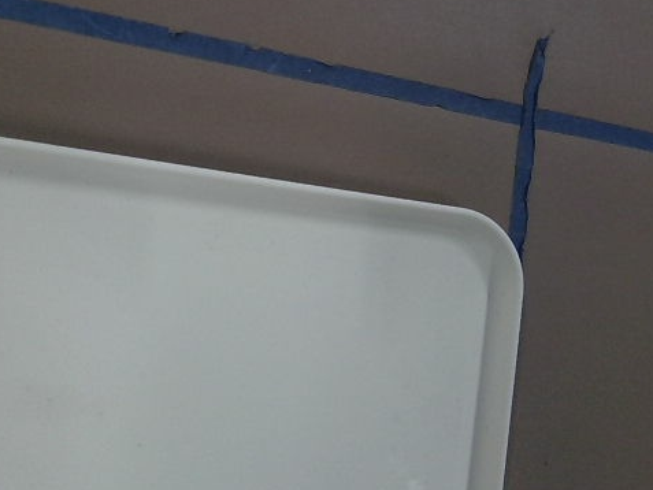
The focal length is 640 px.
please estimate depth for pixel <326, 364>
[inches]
The distance between the lens and pixel <326, 364> is 10.6 inches.
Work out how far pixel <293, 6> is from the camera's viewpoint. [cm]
From where the picture was taken, pixel <293, 6> is about 26.5 centimetres away.
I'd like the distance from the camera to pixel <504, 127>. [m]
Along the camera's viewing axis, pixel <504, 127> is 0.296 metres out.
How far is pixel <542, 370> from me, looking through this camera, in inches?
Pixel <542, 370> has a depth from the camera of 12.0 inches.
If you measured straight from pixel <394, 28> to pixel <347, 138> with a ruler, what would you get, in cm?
The estimated distance from pixel <347, 138> to pixel <394, 28> is 5.5 centimetres.
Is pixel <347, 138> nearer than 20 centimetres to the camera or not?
No
